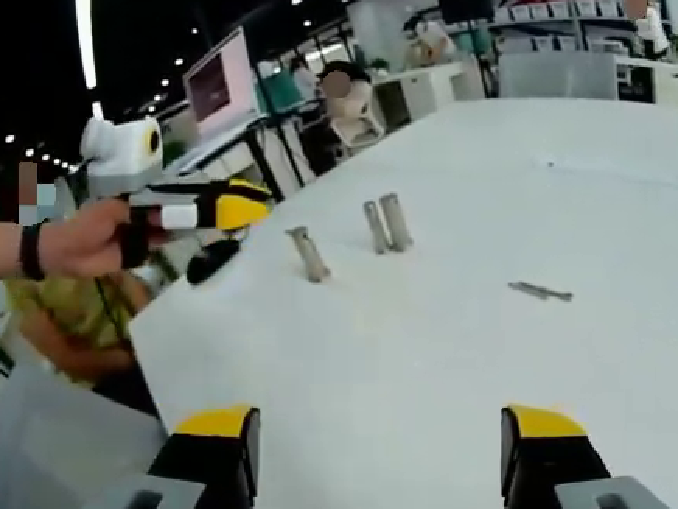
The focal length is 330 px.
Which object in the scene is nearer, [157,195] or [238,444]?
[238,444]

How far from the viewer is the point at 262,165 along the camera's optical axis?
3.249 ft

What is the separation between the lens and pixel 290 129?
2.168m

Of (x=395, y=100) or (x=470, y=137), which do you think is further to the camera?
(x=395, y=100)

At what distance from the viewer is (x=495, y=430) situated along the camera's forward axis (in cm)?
16.6

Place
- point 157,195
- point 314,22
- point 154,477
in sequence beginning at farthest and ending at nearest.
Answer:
1. point 314,22
2. point 157,195
3. point 154,477

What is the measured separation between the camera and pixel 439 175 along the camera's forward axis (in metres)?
0.523

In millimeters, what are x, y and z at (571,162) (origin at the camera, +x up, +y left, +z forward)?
(149, -359, 408)

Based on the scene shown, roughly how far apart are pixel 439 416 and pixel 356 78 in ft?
7.719

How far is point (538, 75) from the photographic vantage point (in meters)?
0.832

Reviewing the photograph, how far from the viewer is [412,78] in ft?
10.145

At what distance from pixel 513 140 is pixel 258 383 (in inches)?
23.97

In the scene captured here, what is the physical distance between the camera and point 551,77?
2.615ft

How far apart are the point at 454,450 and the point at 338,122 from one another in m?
2.379

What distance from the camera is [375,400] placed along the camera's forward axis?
221 millimetres

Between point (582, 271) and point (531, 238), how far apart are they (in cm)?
7.5

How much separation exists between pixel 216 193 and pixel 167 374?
0.722ft

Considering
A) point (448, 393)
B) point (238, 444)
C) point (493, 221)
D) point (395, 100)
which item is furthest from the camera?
point (395, 100)

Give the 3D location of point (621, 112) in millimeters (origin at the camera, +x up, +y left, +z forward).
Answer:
(371, -693, 540)

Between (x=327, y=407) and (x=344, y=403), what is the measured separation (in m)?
0.014

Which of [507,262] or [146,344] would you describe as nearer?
[507,262]

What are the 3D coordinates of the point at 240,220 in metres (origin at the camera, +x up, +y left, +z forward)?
(0.032, 0.091, 0.293)

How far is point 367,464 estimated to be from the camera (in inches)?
7.07
